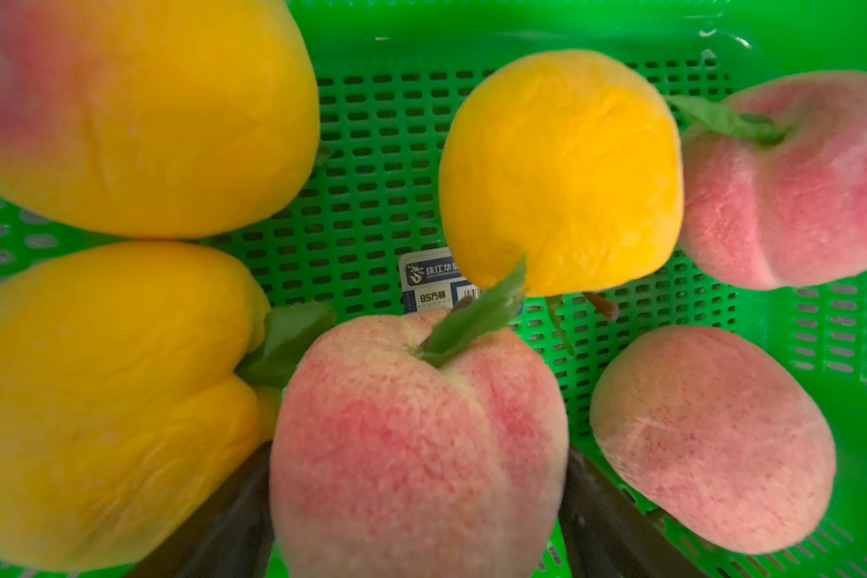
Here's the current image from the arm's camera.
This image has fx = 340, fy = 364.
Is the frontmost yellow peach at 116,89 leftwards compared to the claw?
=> yes
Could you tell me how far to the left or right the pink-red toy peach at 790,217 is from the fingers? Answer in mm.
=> That's 129mm right.
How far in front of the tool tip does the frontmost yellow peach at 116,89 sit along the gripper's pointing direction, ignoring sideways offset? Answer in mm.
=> 11mm forward.
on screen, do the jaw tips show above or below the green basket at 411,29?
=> In the image, the jaw tips are below the green basket at 411,29.
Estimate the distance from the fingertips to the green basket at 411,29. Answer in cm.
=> Distance is 14.4cm.
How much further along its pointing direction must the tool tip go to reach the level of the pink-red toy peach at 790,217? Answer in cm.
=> 5.0cm forward.
